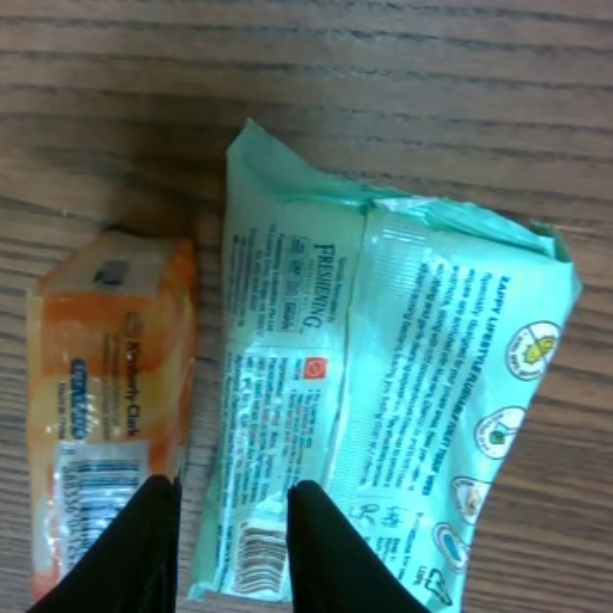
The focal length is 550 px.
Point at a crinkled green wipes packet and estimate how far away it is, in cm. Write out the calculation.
Position in the image: (401, 297)
Endpoints: (226, 360), (535, 387)
Size in the image = √((535 − 226)² + (387 − 360)²) = 310 px
Real size ≈ 6.4 cm
Depth = focal length × real size / size in the image = 550 × 6.4 / 310 = 11.4 cm
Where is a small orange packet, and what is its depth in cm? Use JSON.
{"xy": [113, 312], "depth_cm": 8.9}
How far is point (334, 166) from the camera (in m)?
0.132
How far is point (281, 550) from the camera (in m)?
0.143
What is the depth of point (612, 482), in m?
0.156
